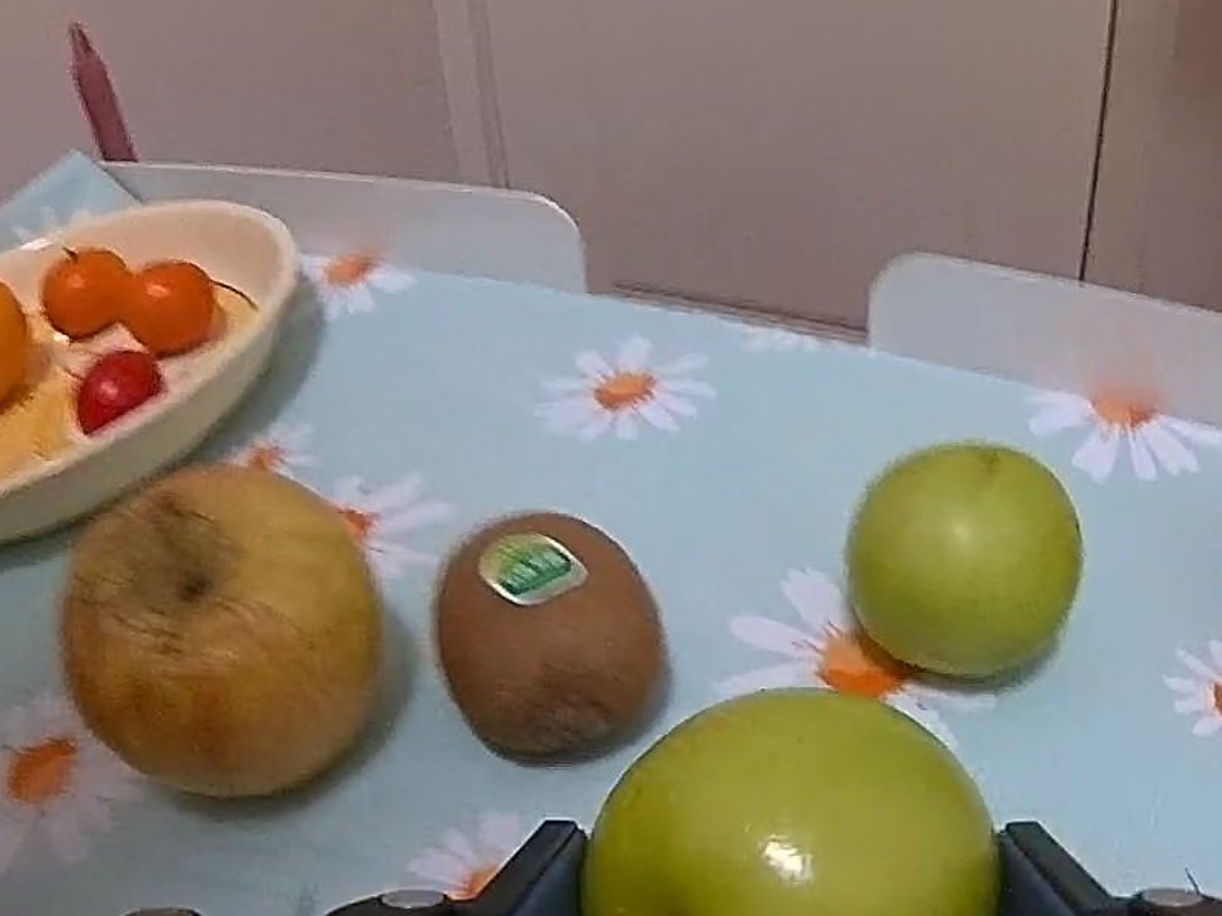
| more distant of the brown kiwi / the shiny green apple | The brown kiwi. |
| the brown kiwi physical width | 5 cm. |
